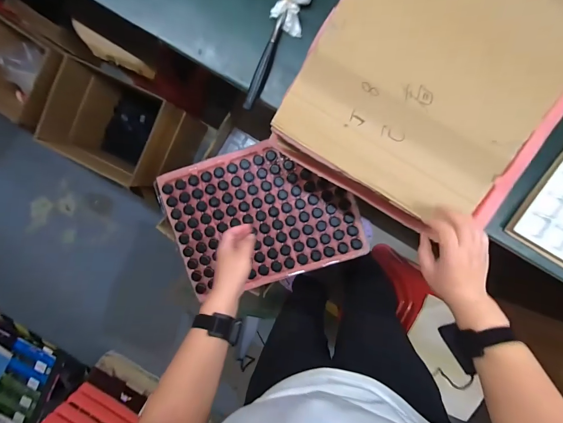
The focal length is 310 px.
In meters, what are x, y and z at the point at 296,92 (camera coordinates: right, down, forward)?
(0.023, -0.189, 0.486)

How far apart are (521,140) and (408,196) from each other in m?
0.183

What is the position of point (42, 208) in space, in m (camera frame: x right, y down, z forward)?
(-1.063, -0.012, 1.347)

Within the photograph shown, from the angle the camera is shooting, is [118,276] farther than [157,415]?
Yes

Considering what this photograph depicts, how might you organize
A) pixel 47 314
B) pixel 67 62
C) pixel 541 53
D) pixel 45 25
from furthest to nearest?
pixel 47 314 → pixel 45 25 → pixel 67 62 → pixel 541 53

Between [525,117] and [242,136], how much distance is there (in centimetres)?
74.9

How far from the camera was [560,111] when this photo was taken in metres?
0.455

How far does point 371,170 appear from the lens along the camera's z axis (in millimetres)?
498

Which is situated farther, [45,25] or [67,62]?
[45,25]

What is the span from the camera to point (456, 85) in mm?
475

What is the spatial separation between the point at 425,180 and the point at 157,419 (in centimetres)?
50.2

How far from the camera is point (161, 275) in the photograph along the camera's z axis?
1628 mm

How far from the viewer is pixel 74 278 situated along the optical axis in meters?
1.434

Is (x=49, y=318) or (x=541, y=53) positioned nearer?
(x=541, y=53)

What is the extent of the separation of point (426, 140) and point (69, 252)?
5.065 ft

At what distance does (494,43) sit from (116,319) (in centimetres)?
179.9

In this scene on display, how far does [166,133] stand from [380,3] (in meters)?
0.750

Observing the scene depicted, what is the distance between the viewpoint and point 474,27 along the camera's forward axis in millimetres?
462

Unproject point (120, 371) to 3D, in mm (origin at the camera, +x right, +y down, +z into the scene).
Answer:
(-723, 718, 1357)

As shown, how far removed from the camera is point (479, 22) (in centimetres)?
46.0

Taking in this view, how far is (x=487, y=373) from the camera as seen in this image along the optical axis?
0.382 meters

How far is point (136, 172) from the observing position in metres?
0.954

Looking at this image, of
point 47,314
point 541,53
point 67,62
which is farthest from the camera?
point 47,314
